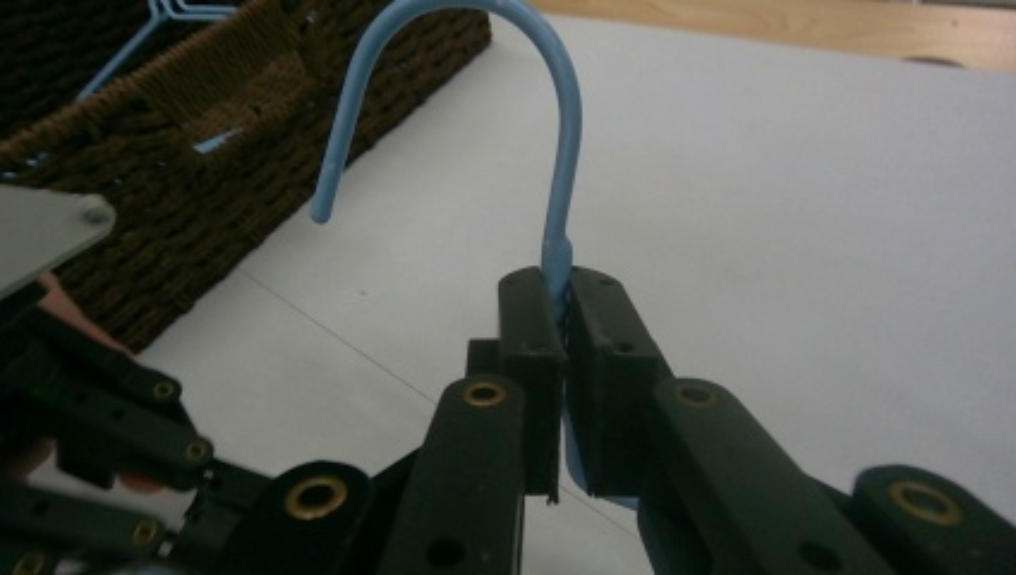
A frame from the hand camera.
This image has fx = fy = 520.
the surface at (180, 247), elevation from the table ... 31 mm
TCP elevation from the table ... 107 mm
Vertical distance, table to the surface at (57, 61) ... 63 mm
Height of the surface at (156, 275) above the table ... 28 mm
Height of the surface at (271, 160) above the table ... 36 mm
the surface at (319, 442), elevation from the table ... 0 mm
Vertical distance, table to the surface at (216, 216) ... 31 mm
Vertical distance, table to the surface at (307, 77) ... 62 mm
